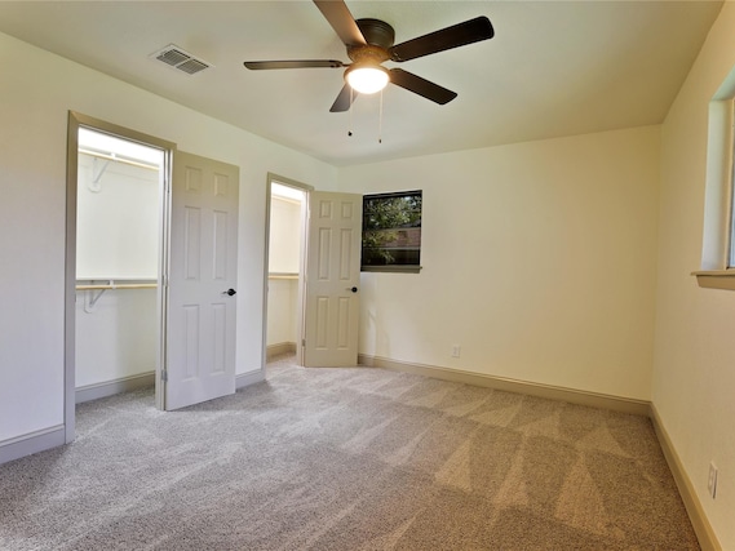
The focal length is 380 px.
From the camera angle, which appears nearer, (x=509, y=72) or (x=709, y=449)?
(x=709, y=449)

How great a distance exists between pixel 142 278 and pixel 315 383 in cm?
205

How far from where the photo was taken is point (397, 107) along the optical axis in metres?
3.08

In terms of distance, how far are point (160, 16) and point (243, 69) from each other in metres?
0.59

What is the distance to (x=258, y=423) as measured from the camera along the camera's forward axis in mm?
2907

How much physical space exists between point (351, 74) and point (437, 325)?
2956mm

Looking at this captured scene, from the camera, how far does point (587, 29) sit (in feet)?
6.71

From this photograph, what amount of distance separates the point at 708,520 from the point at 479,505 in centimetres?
98

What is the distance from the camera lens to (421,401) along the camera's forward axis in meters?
3.52

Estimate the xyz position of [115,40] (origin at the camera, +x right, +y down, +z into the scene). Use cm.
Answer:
(-153, -142, 226)

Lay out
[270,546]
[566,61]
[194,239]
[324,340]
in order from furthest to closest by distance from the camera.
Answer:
1. [324,340]
2. [194,239]
3. [566,61]
4. [270,546]

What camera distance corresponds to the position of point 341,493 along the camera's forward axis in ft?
6.69

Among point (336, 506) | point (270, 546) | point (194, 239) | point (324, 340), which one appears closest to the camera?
point (270, 546)

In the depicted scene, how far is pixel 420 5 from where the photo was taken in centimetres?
189

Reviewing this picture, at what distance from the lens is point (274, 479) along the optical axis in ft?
7.06

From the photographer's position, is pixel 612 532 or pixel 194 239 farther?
pixel 194 239

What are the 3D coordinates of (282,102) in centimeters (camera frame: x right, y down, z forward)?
(-69, -140, 304)

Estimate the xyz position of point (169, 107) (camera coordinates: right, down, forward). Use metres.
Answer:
(-1.64, -1.39, 3.11)

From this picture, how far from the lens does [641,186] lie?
11.0ft

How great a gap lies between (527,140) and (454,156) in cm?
78

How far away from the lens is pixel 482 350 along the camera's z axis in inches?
160

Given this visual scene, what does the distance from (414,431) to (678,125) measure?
9.52 ft
